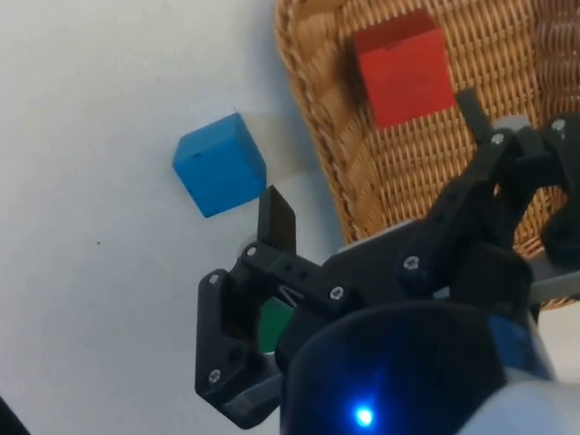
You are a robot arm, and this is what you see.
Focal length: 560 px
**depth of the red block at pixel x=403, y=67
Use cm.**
About 33.5 centimeters.

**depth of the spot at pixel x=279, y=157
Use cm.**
About 44.0 centimeters.

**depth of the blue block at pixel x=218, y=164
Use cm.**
About 38.8 centimeters.

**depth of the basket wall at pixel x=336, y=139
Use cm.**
About 37.2 centimeters.

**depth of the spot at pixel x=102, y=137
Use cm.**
About 42.9 centimeters.

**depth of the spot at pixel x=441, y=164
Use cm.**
About 42.9 centimeters.

